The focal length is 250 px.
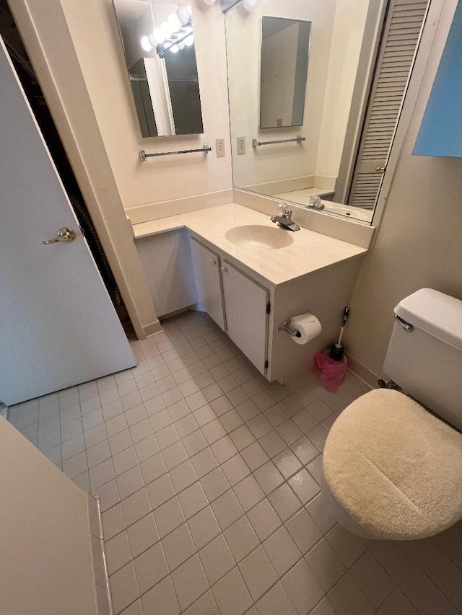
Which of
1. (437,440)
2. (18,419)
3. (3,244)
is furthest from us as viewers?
(18,419)

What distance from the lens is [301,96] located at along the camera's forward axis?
157 centimetres

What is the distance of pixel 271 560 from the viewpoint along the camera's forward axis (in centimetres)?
91

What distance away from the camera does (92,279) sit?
127cm

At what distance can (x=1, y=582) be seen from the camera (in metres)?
0.51

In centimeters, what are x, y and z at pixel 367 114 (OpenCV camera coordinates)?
(66, -93, 121)

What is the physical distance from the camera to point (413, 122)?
34.9 inches

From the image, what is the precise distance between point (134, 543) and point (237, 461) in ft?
1.61

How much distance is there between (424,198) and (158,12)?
5.23 feet

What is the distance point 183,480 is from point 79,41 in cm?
212

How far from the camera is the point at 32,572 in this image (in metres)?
0.60

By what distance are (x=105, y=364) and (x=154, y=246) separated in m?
0.81

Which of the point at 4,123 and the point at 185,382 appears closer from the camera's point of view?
the point at 4,123

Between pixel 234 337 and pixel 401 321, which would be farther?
pixel 234 337

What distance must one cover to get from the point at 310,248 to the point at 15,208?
128cm

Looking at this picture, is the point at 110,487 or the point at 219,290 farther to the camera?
the point at 219,290

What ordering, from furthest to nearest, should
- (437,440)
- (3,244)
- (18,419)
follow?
(18,419) → (3,244) → (437,440)

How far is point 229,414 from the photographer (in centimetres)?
138

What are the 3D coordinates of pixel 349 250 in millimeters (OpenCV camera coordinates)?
(564, -271, 1195)

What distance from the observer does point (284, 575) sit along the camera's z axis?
0.88 metres

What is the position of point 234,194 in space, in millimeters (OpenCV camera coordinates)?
(31, -880, 1953)

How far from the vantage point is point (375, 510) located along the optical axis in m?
0.68

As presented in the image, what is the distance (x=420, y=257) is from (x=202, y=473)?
1.32 m
